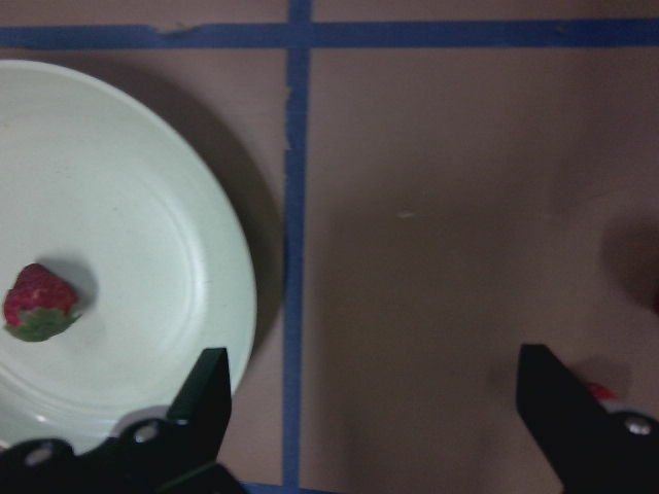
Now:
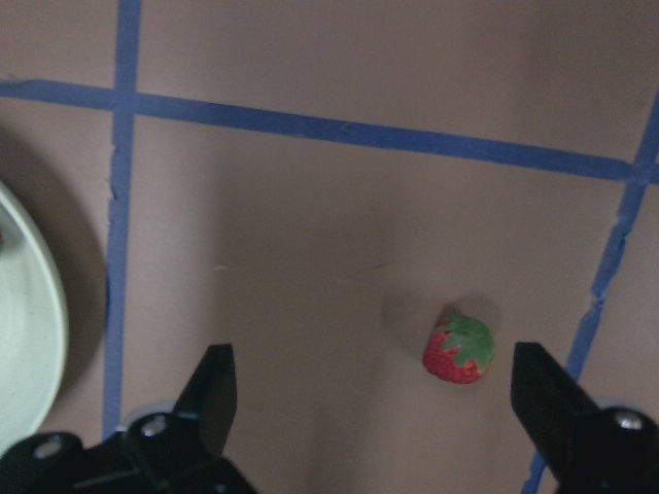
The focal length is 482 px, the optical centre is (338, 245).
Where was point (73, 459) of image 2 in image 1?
on the gripper
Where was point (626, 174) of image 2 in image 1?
out of view
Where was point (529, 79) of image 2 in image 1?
out of view
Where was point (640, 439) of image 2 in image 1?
on the gripper
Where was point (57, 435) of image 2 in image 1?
on the gripper
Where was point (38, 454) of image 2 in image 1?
on the gripper
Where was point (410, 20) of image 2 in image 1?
out of view
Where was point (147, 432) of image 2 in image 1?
on the gripper
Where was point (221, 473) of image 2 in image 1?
on the gripper
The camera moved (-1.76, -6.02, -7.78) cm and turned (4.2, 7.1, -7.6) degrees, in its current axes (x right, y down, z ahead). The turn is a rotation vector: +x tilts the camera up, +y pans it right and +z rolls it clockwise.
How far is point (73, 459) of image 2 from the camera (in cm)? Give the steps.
Match in image 1: it moves with the camera, so can't triangulate
Depth by eye ≈ 9.4 cm
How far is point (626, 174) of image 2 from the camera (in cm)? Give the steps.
Match in image 1: out of view, so can't triangulate
Depth by eye ≈ 22.2 cm
